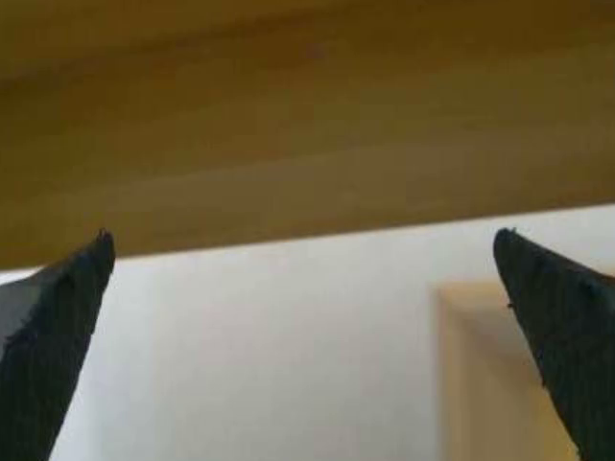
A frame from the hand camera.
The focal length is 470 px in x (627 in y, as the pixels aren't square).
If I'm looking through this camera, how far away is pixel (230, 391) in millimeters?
745 millimetres
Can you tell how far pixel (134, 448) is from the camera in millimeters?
759 millimetres
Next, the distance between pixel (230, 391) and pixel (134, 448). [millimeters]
187 millimetres
